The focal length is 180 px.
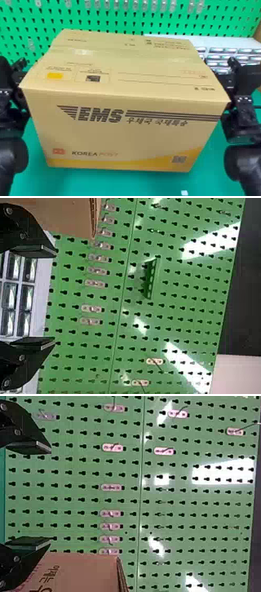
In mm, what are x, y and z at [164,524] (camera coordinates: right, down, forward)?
(135, 123, 708)

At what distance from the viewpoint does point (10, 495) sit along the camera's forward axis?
0.621 m

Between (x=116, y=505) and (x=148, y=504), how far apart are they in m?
0.128

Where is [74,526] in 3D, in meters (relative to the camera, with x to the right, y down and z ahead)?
(-0.211, 0.122, 0.658)

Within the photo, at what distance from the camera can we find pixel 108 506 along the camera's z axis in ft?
2.202

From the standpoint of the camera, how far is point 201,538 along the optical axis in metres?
0.751

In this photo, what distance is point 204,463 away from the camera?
710 millimetres

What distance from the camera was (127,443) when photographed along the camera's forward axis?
2.181 feet

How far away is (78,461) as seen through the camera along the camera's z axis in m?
0.644

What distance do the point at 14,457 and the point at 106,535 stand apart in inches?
17.35

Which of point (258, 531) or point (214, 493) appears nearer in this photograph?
point (214, 493)

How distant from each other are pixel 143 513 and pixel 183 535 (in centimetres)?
18.6

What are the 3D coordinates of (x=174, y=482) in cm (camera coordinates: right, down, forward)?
(17.5, -4.6, 70.1)

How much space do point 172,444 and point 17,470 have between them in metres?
0.582

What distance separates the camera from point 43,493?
636mm

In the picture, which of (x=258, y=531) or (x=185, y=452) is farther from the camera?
(x=258, y=531)

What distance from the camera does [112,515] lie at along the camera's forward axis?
67.6 centimetres

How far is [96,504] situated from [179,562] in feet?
1.390

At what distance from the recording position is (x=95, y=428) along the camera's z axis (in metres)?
0.645

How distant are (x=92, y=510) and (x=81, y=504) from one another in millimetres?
46

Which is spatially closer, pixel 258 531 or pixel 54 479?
pixel 54 479
